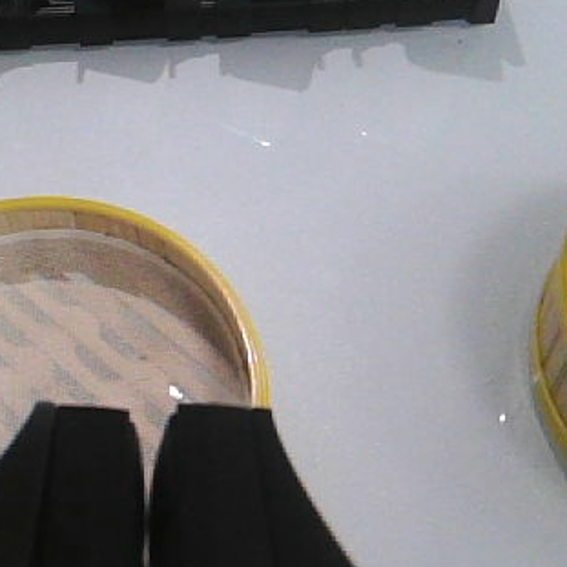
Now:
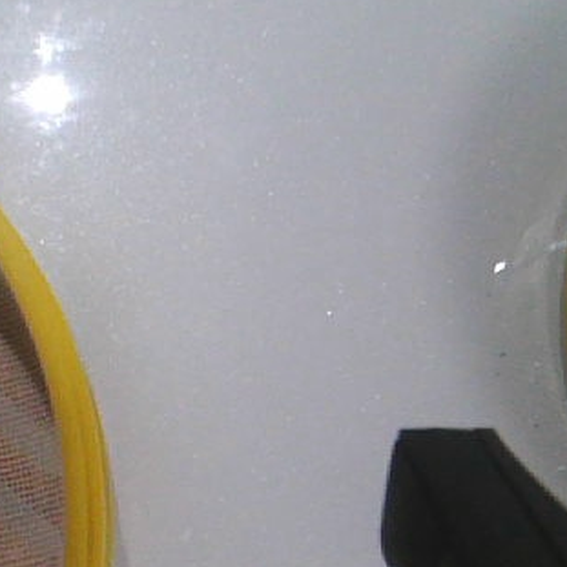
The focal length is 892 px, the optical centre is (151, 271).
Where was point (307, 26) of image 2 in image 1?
[372, 218]
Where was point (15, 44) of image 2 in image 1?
[219, 221]
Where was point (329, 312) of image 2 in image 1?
[387, 357]
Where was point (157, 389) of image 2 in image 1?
[290, 392]
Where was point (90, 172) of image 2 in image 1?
[252, 287]
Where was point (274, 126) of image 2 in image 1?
[354, 266]
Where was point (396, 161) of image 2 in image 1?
[424, 284]
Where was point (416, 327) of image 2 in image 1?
[438, 366]
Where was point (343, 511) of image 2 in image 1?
[397, 457]
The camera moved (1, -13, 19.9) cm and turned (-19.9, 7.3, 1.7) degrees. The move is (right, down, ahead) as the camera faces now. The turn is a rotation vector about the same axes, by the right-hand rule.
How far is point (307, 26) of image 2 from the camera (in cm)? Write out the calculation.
Same point in image 1: (372, 218)
Lens distortion: small
Corrected for the turn = (372, 218) rotated by (19.9, -7.3, -1.7) degrees = (261, -114)
Disparity in y = -114 - 26 = -140 px
Pixels from centre = -114 - 271 = -385 px
Depth = (focal length · move down - pixels from centre · move ahead) / disparity = (892 · (-13) - (-385) · 19.9) / (-140) = (-11596 - (-7661.5)) / (-140) = -3934.5 / (-140) = 28.1 cm
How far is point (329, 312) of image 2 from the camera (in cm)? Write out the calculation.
Same point in image 1: (387, 357)
Lens distortion: small
Corrected for the turn = (387, 357) rotated by (19.9, -7.3, -1.7) degrees = (270, 38)
Disparity in y = 38 - 312 = -274 px
Pixels from centre = 38 - 271 = -233 px
Depth = (focal length · move down - pixels from centre · move ahead) / disparity = (892 · (-13) - (-233) · 19.9) / (-274) = (-11596 - (-4636.7)) / (-274) = -6959.3 / (-274) = 25.4 cm
